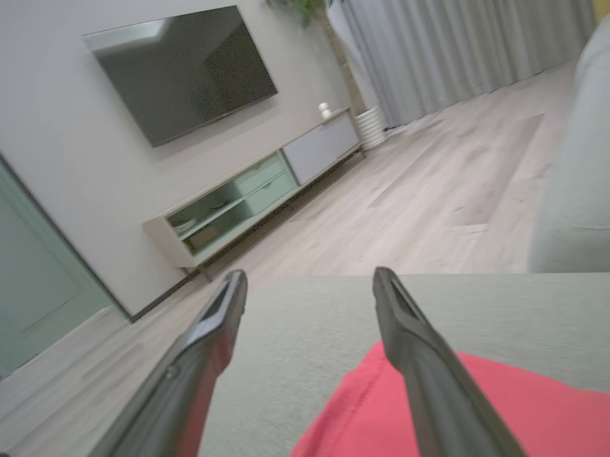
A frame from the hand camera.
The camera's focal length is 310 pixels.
How far away does pixel (x=219, y=157) sit from the point where this was shot? Answer: 2.43 m
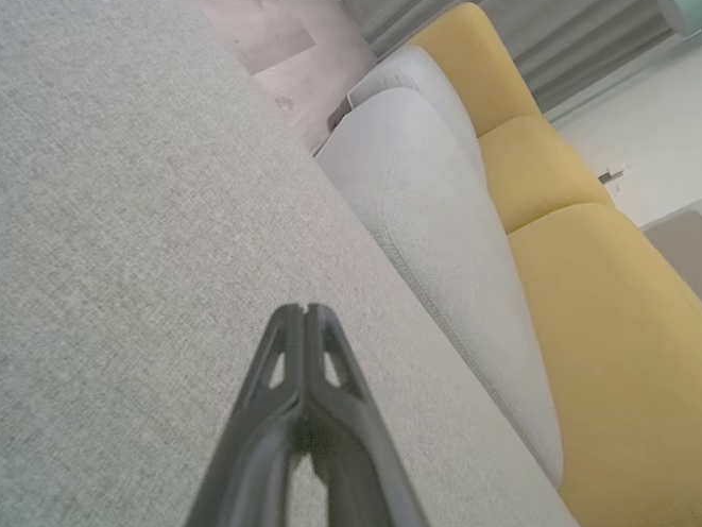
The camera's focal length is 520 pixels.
How far away does pixel (x=672, y=69) sit from the point where this was shot? Answer: 2.90 m
